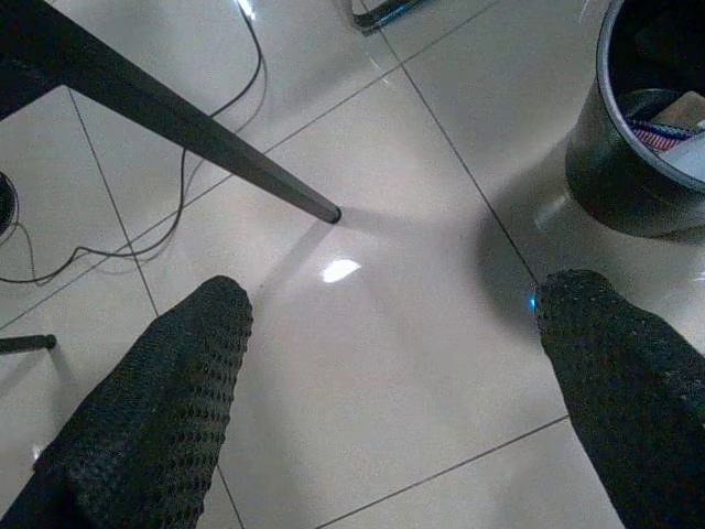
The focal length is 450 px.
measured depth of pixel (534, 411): 0.627 m.
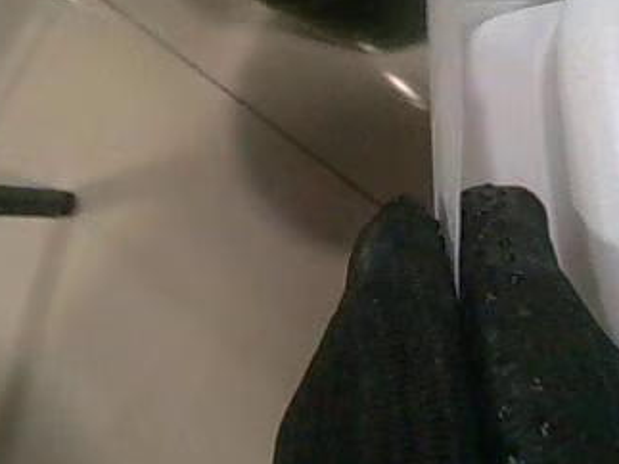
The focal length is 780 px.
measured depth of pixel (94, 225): 0.922 m.
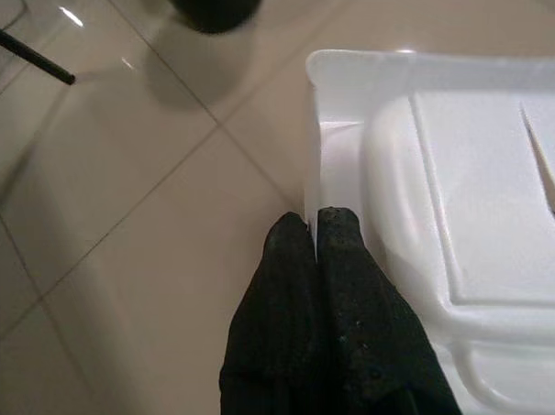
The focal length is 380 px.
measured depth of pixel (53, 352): 0.885 m.
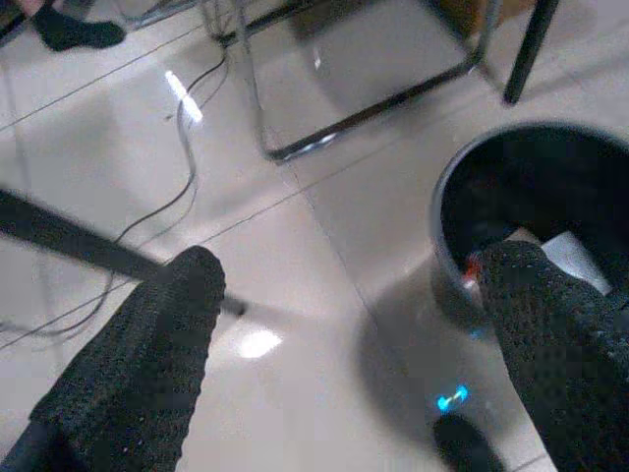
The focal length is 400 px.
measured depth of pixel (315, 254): 0.767 m.
